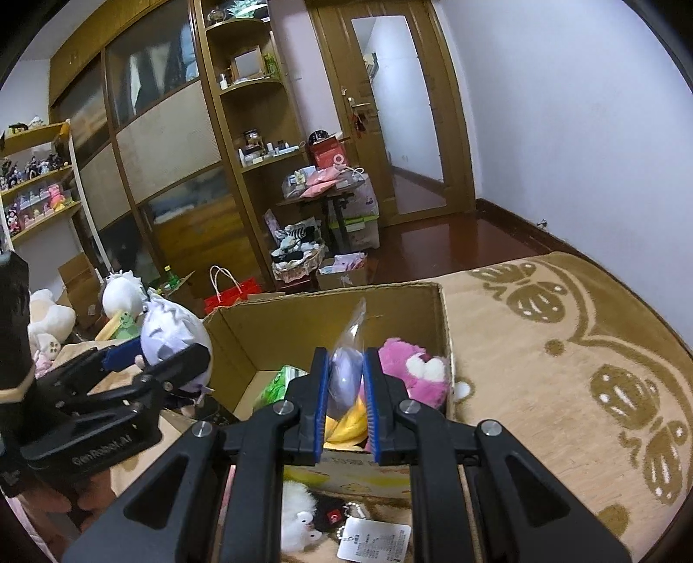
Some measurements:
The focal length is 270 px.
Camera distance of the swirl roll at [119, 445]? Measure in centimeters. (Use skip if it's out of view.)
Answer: skip
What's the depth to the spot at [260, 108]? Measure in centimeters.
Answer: 119.6 cm
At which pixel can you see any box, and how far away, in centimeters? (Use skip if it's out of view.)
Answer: [329, 303], 24.8 cm
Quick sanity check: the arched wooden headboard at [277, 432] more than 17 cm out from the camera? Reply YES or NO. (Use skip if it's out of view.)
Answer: skip
